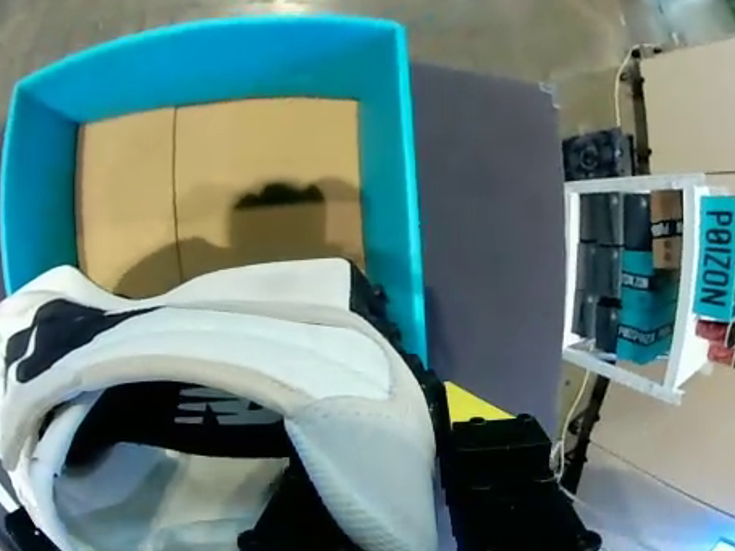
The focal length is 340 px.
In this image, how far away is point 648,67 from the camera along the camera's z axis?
1296 millimetres

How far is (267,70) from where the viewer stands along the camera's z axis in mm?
268

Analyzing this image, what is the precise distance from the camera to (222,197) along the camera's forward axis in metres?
0.332

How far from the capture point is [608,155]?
109.2 cm

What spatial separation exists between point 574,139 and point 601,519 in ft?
7.344

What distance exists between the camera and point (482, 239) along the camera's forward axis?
0.423 m

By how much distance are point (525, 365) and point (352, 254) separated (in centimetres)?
32.0

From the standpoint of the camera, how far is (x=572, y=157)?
50.23 inches

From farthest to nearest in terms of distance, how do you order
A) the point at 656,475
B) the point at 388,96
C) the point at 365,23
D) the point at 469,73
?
the point at 656,475 → the point at 469,73 → the point at 388,96 → the point at 365,23

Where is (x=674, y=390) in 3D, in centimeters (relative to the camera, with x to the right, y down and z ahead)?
(102.4, 42.2, 75.9)

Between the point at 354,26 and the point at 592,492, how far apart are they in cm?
242.0

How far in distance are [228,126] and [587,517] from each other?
8.476 feet

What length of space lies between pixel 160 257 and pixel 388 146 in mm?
266

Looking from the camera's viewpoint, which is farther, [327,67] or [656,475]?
[656,475]

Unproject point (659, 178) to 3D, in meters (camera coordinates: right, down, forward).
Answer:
(0.983, -0.329, 0.805)

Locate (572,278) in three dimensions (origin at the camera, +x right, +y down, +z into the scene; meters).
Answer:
(0.895, 0.022, 1.300)

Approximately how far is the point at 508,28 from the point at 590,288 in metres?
1.294

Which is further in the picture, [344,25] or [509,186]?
[509,186]

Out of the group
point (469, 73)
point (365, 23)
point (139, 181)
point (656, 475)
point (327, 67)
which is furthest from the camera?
point (656, 475)

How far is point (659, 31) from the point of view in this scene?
5.103 feet

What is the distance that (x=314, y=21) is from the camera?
0.205 meters

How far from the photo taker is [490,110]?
0.399 m

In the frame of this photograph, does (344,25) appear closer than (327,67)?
Yes
